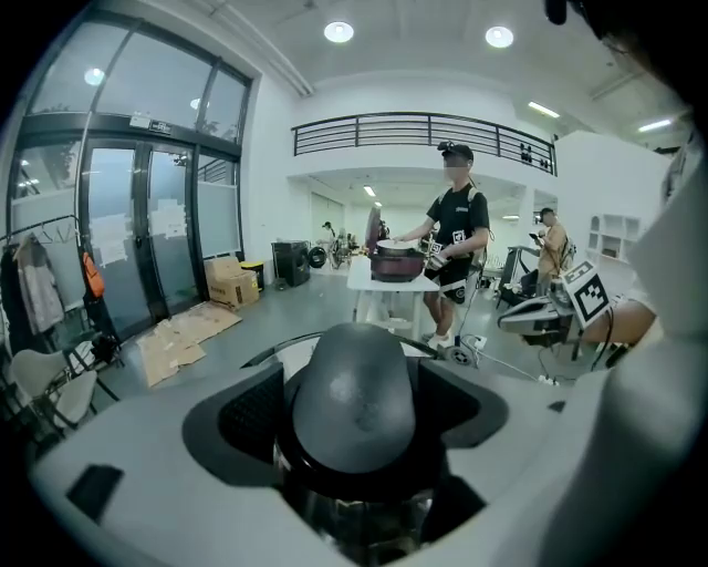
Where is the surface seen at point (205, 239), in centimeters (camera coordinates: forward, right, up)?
(217.3, -243.4, 70.8)

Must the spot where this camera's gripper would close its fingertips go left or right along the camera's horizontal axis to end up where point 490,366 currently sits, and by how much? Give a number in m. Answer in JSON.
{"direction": "right", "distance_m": 1.237}

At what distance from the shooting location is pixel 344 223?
324.74 inches

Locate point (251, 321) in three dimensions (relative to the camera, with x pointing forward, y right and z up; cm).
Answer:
(187.5, -126.8, -48.9)

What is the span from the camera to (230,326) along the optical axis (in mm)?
1725

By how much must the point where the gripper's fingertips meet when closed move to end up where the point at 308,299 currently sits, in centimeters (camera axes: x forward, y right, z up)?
(251.2, -73.1, -21.8)

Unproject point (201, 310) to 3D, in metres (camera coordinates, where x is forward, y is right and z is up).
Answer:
(1.952, -2.233, -0.414)

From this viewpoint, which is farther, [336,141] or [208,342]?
[336,141]

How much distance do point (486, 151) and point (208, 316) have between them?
5.70 meters

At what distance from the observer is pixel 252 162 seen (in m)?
2.41

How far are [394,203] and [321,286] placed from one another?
21.208 ft

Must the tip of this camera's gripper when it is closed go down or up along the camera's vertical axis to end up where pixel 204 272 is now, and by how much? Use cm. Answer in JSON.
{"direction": "up", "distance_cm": 20.8}

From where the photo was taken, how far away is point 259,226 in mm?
2950

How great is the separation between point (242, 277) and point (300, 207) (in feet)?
9.42

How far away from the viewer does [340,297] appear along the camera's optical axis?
9.108 feet

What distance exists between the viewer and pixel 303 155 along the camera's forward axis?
326.9 centimetres

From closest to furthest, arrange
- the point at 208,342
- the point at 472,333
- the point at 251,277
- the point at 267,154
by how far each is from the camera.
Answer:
1. the point at 208,342
2. the point at 472,333
3. the point at 251,277
4. the point at 267,154

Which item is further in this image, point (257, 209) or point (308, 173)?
point (308, 173)

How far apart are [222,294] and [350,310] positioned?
1.88 m

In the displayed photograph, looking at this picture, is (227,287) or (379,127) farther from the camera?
(379,127)

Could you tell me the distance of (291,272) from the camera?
9.883 ft

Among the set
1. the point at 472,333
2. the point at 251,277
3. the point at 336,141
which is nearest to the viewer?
the point at 472,333

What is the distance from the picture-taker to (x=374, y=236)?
954mm

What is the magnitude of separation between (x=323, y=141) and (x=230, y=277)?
11.591 ft

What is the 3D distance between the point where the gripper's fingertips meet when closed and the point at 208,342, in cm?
207.7

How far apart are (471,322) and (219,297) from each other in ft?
11.87

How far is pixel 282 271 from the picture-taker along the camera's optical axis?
3.00 meters
